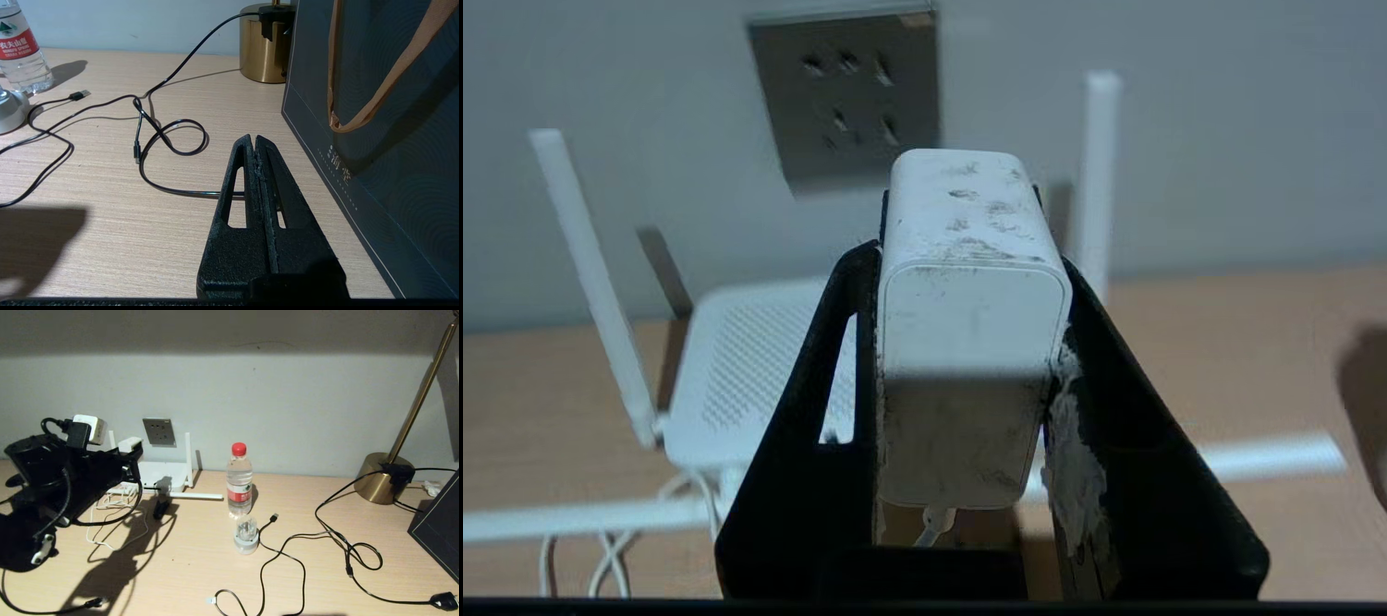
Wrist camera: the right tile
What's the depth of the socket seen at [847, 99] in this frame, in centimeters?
28.1 centimeters
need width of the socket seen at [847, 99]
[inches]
3.2 inches
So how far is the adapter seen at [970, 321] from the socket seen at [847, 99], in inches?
8.3 inches
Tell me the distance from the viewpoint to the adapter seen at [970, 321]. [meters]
0.097 meters
